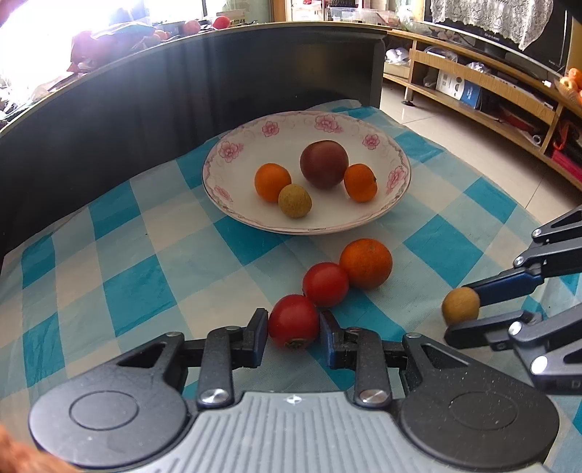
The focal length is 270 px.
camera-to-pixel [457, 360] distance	7 cm
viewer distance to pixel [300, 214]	20 cm
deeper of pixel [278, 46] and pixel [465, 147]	Pixel [465, 147]
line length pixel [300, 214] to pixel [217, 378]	15 cm
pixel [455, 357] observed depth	7 cm
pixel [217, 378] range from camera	7 cm
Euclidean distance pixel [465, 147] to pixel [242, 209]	102 cm
